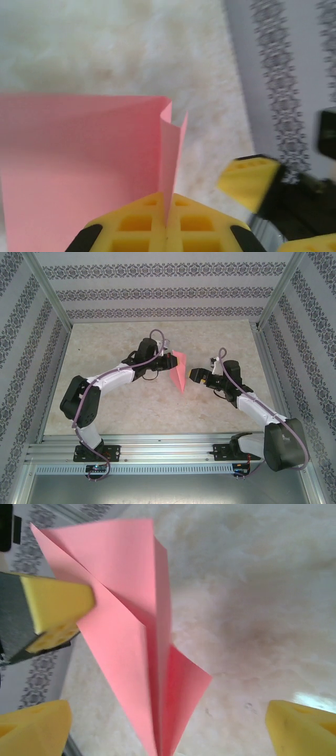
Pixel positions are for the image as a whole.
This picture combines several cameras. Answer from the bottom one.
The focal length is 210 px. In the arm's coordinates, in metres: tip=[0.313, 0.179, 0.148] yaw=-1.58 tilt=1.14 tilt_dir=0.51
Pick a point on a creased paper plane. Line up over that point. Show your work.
Creased paper plane: at (128, 630)
Where the gripper would land: (286, 720)
Gap right in the image ≈ -0.026 m
Gap up in the image ≈ 0.047 m
Image right, in the arm's axes = (cos(yaw), sin(yaw)) = (cos(-1.58), sin(-1.58)) = (-0.009, -1.000)
Image up, in the arm's axes = (-sin(yaw), cos(yaw)) = (1.000, -0.009)
Move = gap right × image right + gap up × image up = -0.026 × (-0.009, -1.000) + 0.047 × (1.000, -0.009) = (0.047, 0.026) m
Target = tip + move = (0.313, 0.179) + (0.047, 0.026) = (0.360, 0.205) m
Distance to move = √(0.047² + 0.026²) = 0.054 m
Already lined up (within 0.02 m)? 0.054 ≥ 0.02, so no
